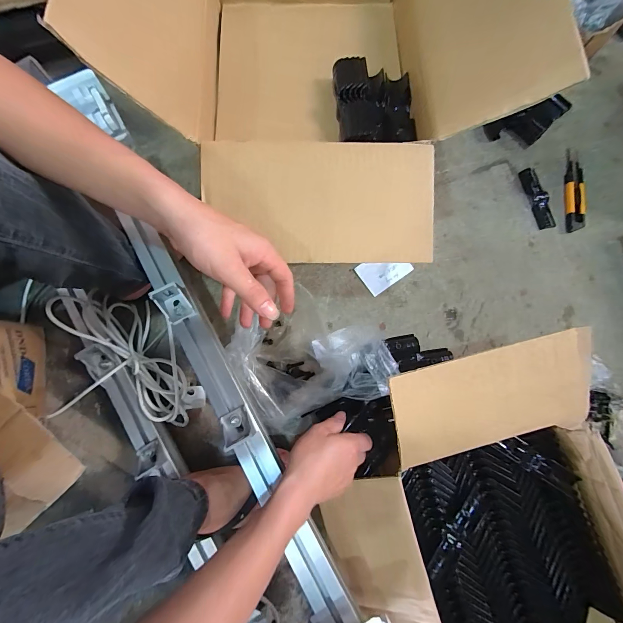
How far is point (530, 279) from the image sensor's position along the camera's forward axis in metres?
0.609

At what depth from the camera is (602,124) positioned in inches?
26.80

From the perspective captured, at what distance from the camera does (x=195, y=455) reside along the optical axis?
535 mm

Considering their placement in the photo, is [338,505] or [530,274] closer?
[338,505]

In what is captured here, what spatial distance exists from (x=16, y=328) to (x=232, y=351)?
1.173ft

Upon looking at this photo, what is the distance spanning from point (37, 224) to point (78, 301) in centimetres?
29.5

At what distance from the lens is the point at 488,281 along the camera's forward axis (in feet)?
2.000

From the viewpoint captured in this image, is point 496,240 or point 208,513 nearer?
point 208,513

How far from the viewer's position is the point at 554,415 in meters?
0.417

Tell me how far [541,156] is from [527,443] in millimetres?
574

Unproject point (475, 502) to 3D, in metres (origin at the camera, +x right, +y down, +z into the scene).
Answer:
(0.237, 0.277, 0.455)

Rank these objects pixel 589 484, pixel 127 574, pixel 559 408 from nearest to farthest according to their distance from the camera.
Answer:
pixel 127 574
pixel 559 408
pixel 589 484

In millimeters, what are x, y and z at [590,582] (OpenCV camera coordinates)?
(392, 381, 440)

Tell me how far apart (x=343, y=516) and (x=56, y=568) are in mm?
333

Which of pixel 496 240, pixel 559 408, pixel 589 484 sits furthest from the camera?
pixel 496 240

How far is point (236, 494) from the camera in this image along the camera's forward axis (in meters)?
0.440

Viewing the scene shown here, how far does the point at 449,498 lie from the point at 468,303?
0.334m

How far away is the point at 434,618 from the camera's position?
1.221 ft

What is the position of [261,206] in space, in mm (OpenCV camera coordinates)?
(-56, -117, 350)

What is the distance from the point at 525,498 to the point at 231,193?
22.90 inches

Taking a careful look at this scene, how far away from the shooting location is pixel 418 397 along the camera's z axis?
1.245 feet

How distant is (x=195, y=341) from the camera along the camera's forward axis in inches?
16.79

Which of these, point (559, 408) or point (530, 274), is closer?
point (559, 408)
